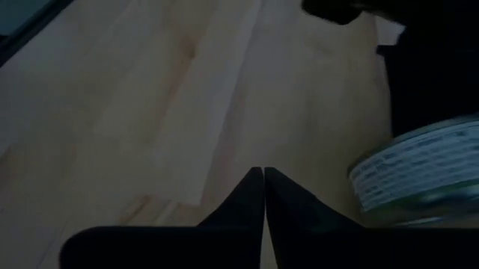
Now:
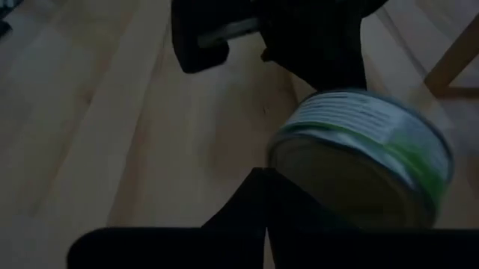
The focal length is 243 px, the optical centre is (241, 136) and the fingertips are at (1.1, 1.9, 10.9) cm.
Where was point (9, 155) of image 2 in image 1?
[125, 91]
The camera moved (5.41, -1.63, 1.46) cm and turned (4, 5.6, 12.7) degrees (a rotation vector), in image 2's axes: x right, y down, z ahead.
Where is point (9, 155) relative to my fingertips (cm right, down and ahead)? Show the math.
Same point in image 1: (125, 91)
Lens distortion: small
Without the rotation = (125, 91) rotated by (-4, -5.6, -12.7) degrees = (90, 137)
Disparity in x = 90 - 9 = 81 px
Pixels from centre = 90 - 241 = -151 px
Depth = (focal length * move right - pixels from centre * move ahead) / disparity = (243 * 5.41 - (-151) * 1.46) / 81 = (1314.63 - (-220.46)) / 81 = 1535.09 / 81 = 19.0 cm
Right of the camera ≈ -18.4 cm
Down from the camera ≈ 1.5 cm
Offset = (right, down, depth) - fingertips = (-18.4, 1.5, 19.0) - (1.1, 1.9, 10.9) = (-19.5, -0.4, 8.1) cm
Would the fingertips close on that exact spot? no
